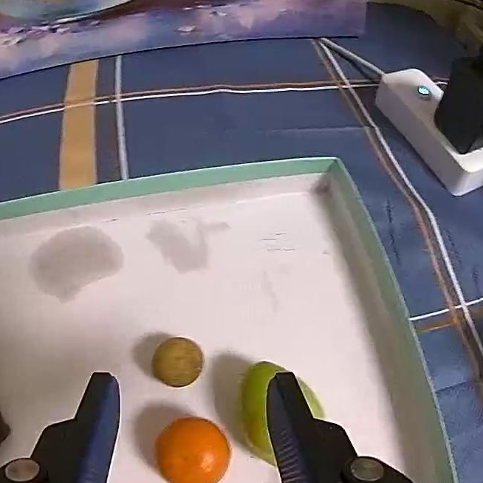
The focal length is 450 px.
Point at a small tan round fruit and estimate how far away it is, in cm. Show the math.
Pixel: (176, 366)
Edge pixels: (152, 361), (203, 361)
Apparent size = 203 − 152 = 51 px
Actual size ≈ 2.5 cm
Depth = focal length × actual size ÷ apparent size = 450 × 2.5 ÷ 51 = 22.1 cm
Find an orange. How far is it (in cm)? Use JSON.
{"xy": [193, 453], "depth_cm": 18.8}
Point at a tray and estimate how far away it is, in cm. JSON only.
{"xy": [263, 263], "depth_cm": 26.8}
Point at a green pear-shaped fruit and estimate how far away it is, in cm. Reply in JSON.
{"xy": [250, 389], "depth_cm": 20.5}
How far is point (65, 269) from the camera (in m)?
0.272
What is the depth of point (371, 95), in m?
0.353
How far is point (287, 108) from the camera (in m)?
0.341
